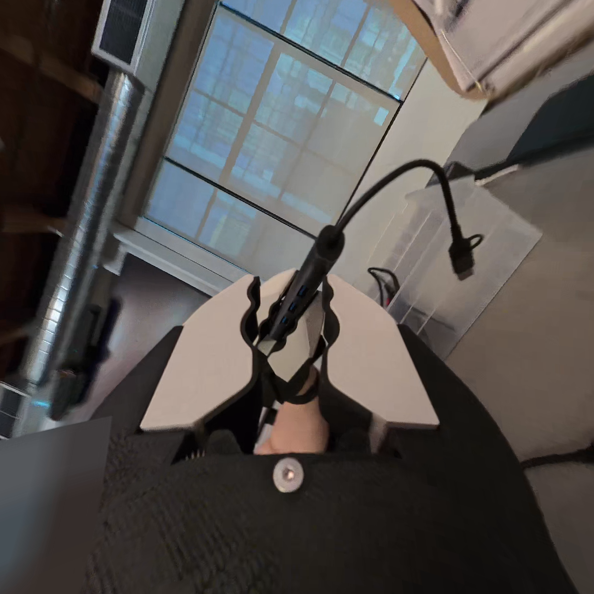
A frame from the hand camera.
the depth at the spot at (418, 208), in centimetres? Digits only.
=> 45.5
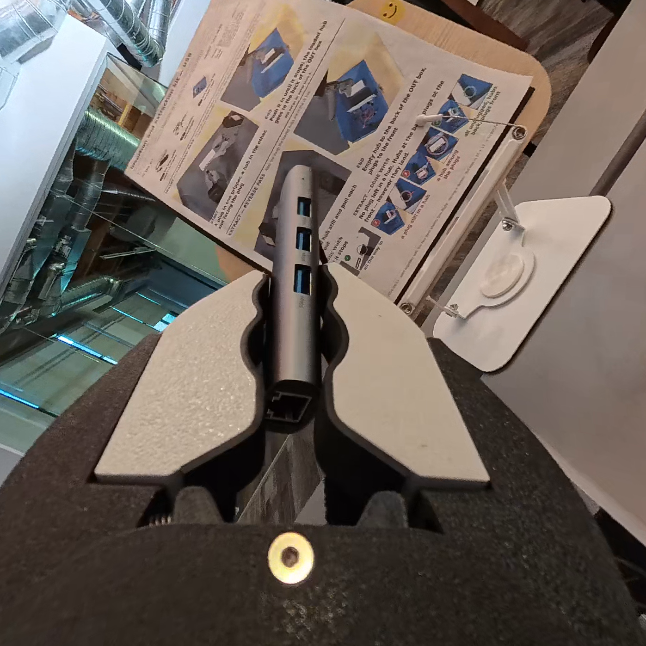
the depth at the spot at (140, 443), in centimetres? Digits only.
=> 6.7
